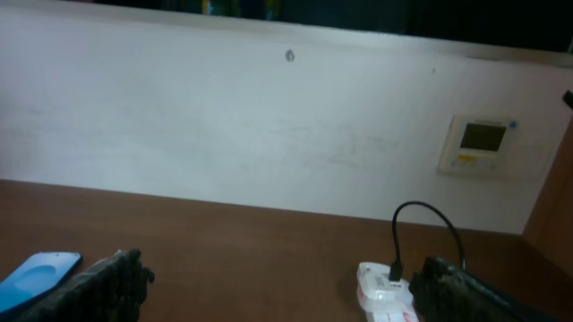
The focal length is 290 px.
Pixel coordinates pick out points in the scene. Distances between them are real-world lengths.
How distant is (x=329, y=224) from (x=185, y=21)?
1.655 ft

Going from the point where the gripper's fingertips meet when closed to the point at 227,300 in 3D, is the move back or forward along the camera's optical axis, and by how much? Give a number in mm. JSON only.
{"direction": "forward", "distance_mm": 320}

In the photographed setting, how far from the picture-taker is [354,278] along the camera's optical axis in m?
0.484

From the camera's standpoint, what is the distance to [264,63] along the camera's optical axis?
0.572 m

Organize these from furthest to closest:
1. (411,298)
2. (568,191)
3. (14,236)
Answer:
(568,191) → (14,236) → (411,298)

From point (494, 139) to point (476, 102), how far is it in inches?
3.49

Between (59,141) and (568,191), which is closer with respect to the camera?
(568,191)

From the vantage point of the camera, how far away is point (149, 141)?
2.082ft

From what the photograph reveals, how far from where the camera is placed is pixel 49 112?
2.036 feet

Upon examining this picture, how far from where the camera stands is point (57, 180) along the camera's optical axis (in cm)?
67.3

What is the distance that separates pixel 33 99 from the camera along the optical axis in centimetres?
61.3

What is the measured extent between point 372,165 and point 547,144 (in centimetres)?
36.4

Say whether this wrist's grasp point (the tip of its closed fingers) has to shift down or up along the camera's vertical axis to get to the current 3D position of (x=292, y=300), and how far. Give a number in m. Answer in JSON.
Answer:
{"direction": "down", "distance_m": 0.173}

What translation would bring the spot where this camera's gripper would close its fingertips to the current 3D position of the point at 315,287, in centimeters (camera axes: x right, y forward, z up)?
(5.0, 36.1, -16.6)

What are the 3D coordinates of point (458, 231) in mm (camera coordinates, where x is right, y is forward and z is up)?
(402, 662, -164)

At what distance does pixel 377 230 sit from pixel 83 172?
67.8 centimetres

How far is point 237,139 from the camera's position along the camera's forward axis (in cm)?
62.5

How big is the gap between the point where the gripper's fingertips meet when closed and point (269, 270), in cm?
41.6

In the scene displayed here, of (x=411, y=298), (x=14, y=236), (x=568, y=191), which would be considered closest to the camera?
(x=411, y=298)

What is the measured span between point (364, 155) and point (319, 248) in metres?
0.221

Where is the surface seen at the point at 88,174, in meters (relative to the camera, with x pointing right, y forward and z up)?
(-0.452, 0.666, -0.034)

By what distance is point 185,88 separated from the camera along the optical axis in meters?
0.594

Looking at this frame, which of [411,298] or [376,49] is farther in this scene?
[376,49]

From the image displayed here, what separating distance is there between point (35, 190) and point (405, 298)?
0.768m

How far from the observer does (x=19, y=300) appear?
37.1 centimetres

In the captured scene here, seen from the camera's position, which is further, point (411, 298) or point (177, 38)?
point (177, 38)

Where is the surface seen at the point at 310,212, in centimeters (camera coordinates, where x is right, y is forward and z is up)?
(6.1, 67.6, -12.2)
